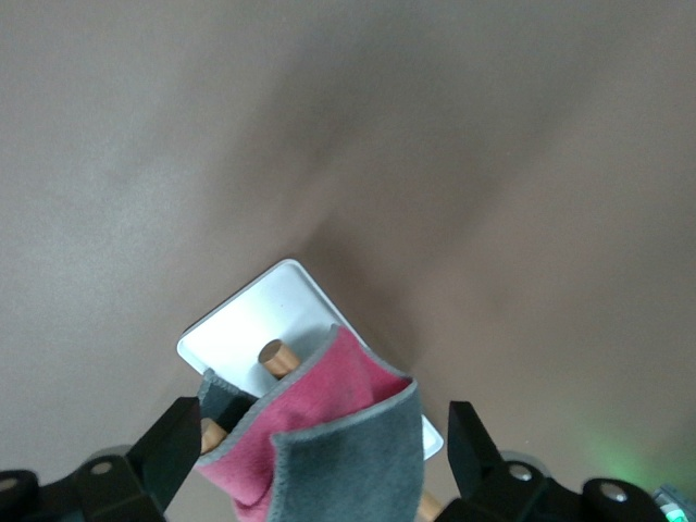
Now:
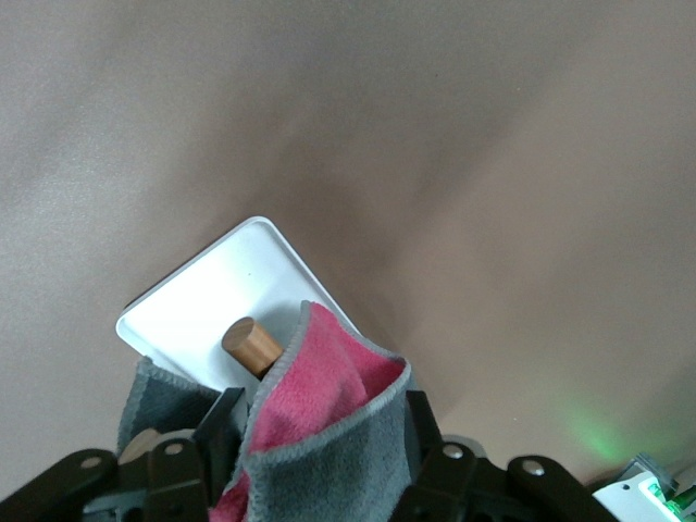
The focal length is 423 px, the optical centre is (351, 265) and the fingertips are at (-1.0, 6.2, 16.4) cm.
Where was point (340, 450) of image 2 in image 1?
[345, 438]
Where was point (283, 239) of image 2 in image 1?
[309, 278]
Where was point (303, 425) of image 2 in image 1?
[315, 415]
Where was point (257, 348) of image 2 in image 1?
[283, 362]
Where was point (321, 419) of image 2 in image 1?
[329, 412]
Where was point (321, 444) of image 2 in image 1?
[329, 431]
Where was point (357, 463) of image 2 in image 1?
[359, 452]
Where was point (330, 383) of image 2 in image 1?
[339, 388]
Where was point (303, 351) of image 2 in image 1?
[322, 362]
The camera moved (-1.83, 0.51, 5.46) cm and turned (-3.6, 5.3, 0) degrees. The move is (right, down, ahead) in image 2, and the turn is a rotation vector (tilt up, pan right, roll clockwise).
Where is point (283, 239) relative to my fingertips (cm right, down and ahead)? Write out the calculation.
In image 1: (309, 278)
Lens distortion: small
Corrected for the turn = (309, 278) rotated by (3.6, -5.3, 0) degrees = (269, 251)
Parallax in x = 269 − 283 = -14 px
Pixels from centre = 269 − 351 = -82 px
Depth = (focal length × move right − pixels from centre × move ahead) ÷ parallax = (423 × (-1.83) − (-82) × 5.46) ÷ (-14) = (-774.09 − (-447.72)) ÷ (-14) = -326.37 ÷ (-14) = 23.3 cm
Right of the camera = (x − centre x) × depth ÷ focal length = (283 − 351) × 23.3 ÷ 423 = -3.7 cm
Down from the camera = (y − centre y) × depth ÷ focal length = (239 − 265) × 23.3 ÷ 423 = -1.4 cm
Offset = (right, down, depth) − fingertips = (-3.7, -1.4, 23.3) − (-1.0, 6.2, 16.4) = (-2.7, -7.6, 6.9) cm
Between the fingers? no
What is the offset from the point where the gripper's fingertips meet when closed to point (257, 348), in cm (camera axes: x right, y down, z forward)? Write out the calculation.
In image 1: (283, 362)
Lens distortion: small, but the shift is too small to rely on once the turn is undone
Estimated depth ≈ 14.9 cm
Right of the camera = (x − centre x) × depth ÷ focal length = (257 − 351) × 14.9 ÷ 423 = -3.3 cm
Down from the camera = (y − centre y) × depth ÷ focal length = (348 − 265) × 14.9 ÷ 423 = 2.9 cm
Offset = (right, down, depth) − fingertips = (-3.3, 2.9, 14.9) − (-1.0, 6.2, 16.4) = (-2.3, -3.3, -1.5) cm
Between the fingers? no
